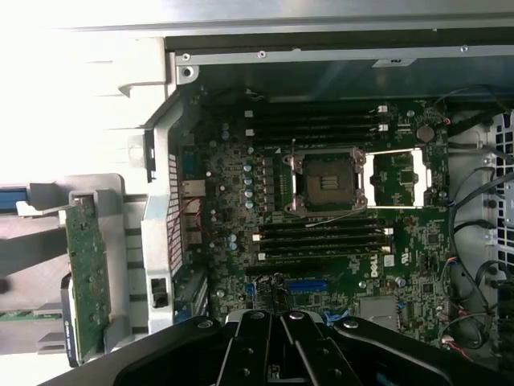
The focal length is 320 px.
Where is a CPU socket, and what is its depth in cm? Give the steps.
Position in the image: (327, 182)
Edge pixels: (291, 183), (362, 181)
Apparent size = sqrt((362 - 291)**2 + (183 - 181)**2) = 71 px
Physical size ~ 8.2 cm
Depth = focal length * physical size / apparent size = 320 * 8.2 / 71 = 37.0 cm
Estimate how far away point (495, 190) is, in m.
0.367
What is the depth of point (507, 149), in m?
0.360
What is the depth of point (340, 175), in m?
0.360
